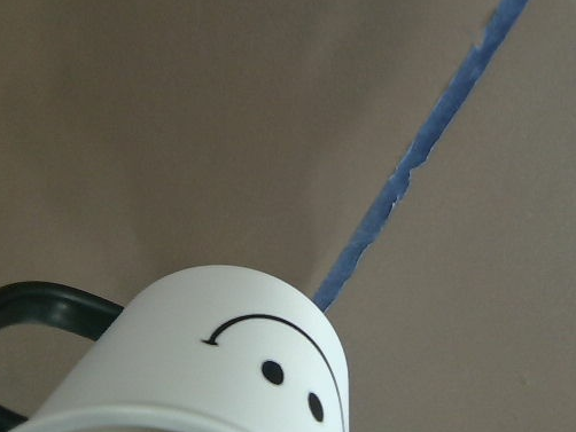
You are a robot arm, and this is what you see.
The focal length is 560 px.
Input: what depth is the spot at (403, 81) at
Give it in cm. Just the number.
Output: 23.1
Input: Estimate how far the mug seen at (209, 387) lies from the spot at (142, 142) in the physical scene. Give it in cm. Just the number.
Output: 16.3
Input: Compare the depth of the spot at (459, 339) and the mug seen at (209, 387); which is closer to the camera?
Output: mug seen at (209, 387)
Input: How far is the spot at (14, 138) from me, looking through this camera in cm? Just the number.
Output: 26.2
Input: Between the spot at (168, 204) and the spot at (22, 24), how far is it in cm? Just the number.
Output: 9.5
